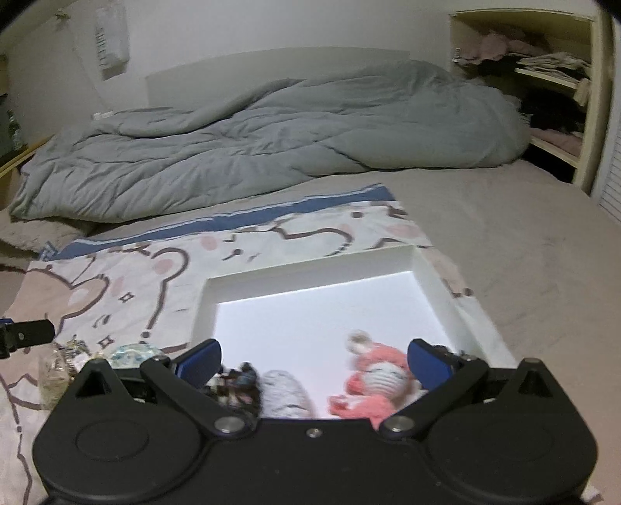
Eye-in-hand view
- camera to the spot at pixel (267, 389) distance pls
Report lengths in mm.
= 271
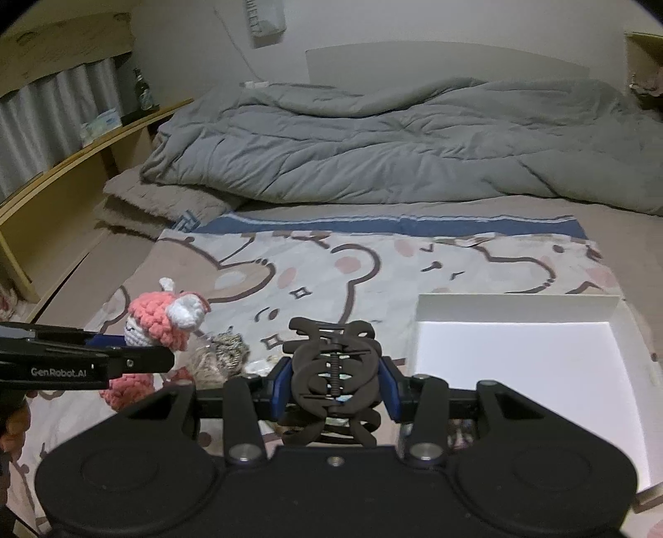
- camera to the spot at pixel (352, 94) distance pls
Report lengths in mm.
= 987
